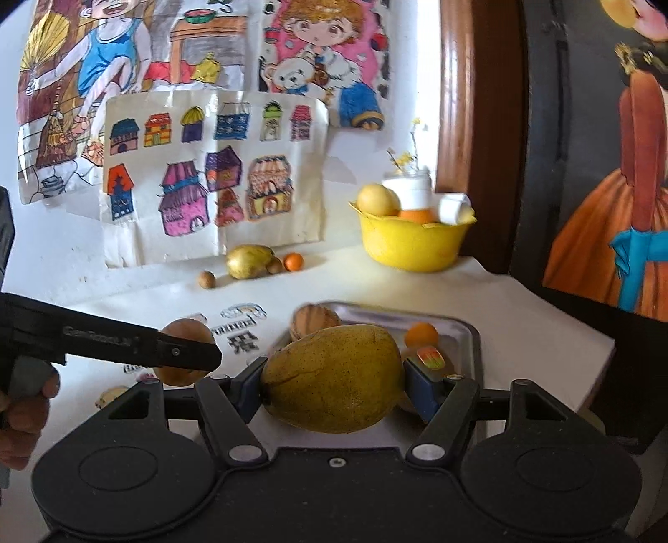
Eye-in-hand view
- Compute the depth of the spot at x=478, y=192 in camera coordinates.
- 55 centimeters.
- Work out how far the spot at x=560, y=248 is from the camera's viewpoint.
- 62 centimeters.
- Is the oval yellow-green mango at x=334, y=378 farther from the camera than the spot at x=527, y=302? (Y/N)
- N.
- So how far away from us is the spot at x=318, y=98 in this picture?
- 46 centimeters.
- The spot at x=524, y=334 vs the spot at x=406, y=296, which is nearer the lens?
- The spot at x=524, y=334.
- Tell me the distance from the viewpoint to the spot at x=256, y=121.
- 42 centimeters.
